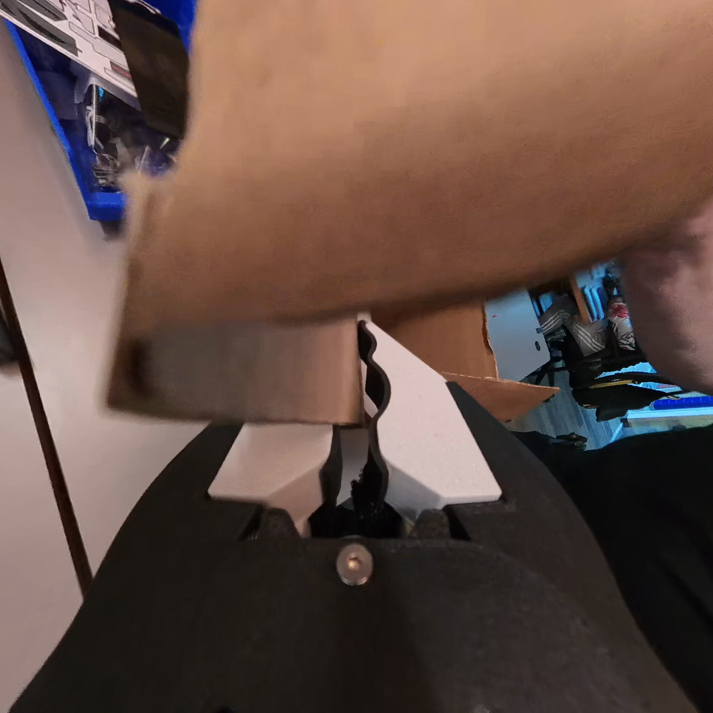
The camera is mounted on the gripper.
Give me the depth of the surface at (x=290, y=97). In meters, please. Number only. 0.042
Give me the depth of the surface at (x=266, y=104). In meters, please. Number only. 0.043
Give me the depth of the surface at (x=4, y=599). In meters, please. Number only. 0.246
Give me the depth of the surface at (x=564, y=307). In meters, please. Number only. 2.092
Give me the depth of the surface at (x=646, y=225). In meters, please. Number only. 0.047
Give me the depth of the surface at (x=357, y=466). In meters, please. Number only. 0.473
